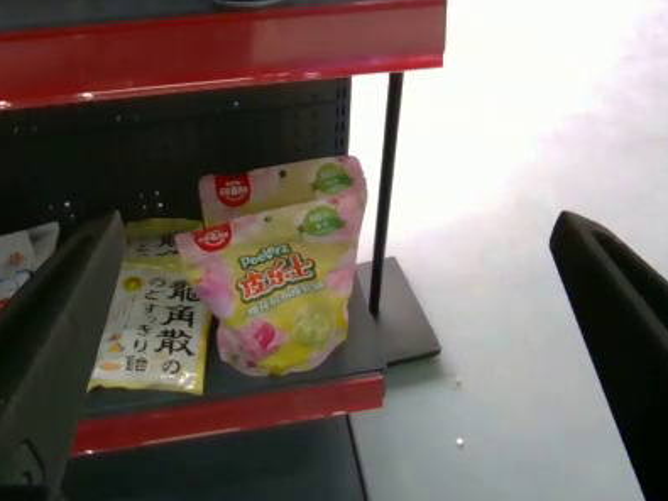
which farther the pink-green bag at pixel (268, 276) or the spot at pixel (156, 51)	The pink-green bag at pixel (268, 276).
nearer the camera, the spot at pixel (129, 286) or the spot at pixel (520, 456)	The spot at pixel (129, 286).
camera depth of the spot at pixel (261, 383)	635 mm.
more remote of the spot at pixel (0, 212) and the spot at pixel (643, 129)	The spot at pixel (643, 129).
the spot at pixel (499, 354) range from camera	1353 mm.
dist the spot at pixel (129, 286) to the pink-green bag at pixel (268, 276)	226 mm.
